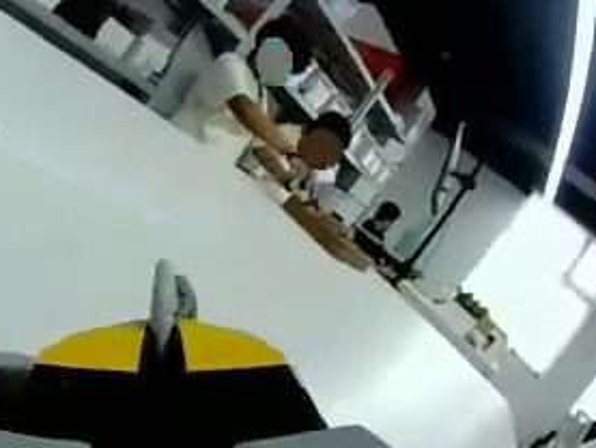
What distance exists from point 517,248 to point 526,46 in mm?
2742

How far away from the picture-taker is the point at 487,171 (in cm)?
549.9

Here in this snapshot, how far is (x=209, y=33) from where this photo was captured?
282.7 cm

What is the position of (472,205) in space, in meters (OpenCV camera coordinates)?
(2.207, -0.118, 5.443)

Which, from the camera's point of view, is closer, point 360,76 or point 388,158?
point 360,76

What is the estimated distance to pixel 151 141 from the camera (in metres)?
0.773

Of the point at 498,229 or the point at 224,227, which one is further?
the point at 498,229

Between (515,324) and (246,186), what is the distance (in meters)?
4.852

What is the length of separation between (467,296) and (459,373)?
2.527m

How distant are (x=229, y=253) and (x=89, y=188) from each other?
0.217m

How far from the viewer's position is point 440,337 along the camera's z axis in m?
1.748

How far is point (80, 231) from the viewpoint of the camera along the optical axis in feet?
0.976

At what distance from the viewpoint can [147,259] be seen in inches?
13.79

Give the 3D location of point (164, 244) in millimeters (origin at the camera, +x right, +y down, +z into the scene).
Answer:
(-122, 20, 412)

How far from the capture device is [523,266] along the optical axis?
5073mm

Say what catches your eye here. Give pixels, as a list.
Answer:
- seated person [265,110]

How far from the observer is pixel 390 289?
181.5 cm

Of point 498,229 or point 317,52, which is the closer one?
point 317,52
